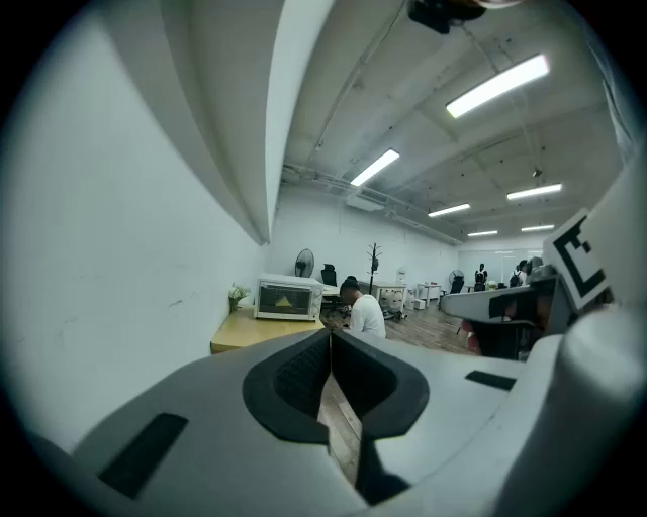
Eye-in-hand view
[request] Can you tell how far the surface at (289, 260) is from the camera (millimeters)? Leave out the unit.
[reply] 3758
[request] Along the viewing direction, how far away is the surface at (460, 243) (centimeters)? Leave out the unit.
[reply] 564.3
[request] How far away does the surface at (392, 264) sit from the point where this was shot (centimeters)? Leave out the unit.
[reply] 477.4
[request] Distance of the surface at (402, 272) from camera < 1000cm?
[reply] Yes.
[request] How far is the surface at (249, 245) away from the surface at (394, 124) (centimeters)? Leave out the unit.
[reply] 270.3
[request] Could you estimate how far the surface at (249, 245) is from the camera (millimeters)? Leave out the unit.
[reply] 1476
